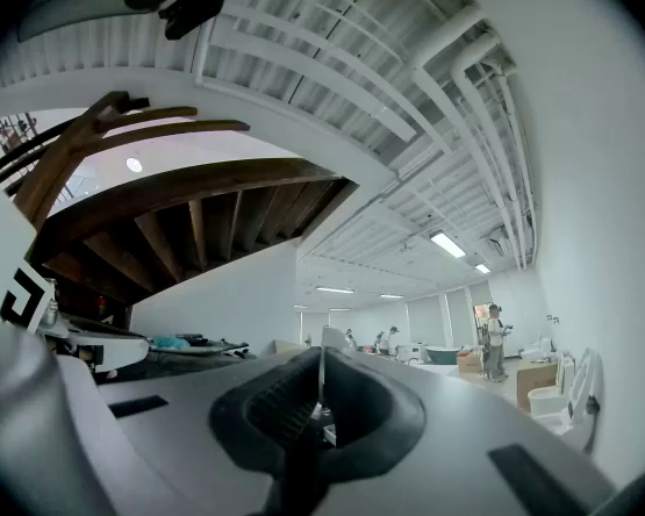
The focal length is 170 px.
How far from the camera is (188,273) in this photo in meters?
1.539

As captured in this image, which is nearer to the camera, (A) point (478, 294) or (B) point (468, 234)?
(B) point (468, 234)

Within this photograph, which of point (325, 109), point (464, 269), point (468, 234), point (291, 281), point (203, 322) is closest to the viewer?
point (325, 109)

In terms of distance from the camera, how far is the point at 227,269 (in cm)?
181.4

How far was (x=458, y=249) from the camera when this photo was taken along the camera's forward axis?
2258mm

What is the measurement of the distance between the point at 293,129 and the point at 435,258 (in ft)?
12.297

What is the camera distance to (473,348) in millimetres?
3366

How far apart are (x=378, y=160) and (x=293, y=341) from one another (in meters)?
2.091

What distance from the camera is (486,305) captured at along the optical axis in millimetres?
4010

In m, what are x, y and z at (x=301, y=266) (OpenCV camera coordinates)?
(-0.450, 0.187, 3.730)

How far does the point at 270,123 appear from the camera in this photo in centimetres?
91.8

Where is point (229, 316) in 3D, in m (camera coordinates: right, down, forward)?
(-0.989, 0.618, 1.685)

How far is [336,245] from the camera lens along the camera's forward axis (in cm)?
296.6

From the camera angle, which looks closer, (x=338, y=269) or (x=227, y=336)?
(x=227, y=336)

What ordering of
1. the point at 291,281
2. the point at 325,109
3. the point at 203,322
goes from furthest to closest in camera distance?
the point at 291,281
the point at 203,322
the point at 325,109

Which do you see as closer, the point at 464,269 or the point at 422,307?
the point at 464,269

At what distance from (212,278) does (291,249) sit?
108.7cm

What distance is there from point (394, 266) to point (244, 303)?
3.338m

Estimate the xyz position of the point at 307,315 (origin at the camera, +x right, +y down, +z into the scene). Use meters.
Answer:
(-0.618, 2.331, 6.875)

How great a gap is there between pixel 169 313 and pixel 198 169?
1.442 metres

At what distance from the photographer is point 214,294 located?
1.659 m

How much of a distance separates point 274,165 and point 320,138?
1.147ft

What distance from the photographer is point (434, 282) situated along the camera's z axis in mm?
4986
